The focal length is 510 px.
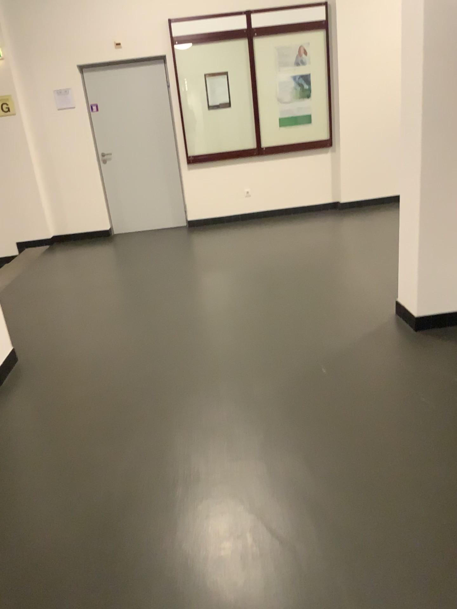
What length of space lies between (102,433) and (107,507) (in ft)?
1.67

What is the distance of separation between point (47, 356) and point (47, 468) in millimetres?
1192

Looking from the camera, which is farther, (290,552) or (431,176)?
(431,176)

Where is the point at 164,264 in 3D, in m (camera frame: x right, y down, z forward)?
(-0.62, -0.33, 4.98)

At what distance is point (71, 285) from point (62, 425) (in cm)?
238

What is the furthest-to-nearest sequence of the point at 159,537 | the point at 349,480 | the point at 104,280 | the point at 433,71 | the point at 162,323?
the point at 104,280 > the point at 162,323 > the point at 433,71 > the point at 349,480 > the point at 159,537

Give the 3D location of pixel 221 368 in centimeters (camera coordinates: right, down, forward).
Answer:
(-3, 40, 290)

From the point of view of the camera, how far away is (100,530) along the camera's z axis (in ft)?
5.99

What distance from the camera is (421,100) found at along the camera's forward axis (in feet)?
8.59

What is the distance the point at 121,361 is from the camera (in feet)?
10.2

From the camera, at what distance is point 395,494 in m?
1.85

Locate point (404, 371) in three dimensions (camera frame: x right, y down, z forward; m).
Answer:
(0.93, 0.38, 2.66)

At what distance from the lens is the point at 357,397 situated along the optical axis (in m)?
2.48

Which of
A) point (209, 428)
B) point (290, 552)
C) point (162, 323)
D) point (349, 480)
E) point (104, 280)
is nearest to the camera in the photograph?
point (290, 552)

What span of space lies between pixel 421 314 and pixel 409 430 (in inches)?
39.6

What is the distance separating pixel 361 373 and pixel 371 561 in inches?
47.4

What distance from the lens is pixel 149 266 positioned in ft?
16.3

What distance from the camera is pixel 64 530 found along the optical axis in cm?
185

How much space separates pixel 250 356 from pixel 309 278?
55.1 inches

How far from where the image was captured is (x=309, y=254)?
4809mm

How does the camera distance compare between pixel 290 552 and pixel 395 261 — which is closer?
pixel 290 552

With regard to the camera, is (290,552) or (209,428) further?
(209,428)

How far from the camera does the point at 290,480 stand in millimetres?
1976
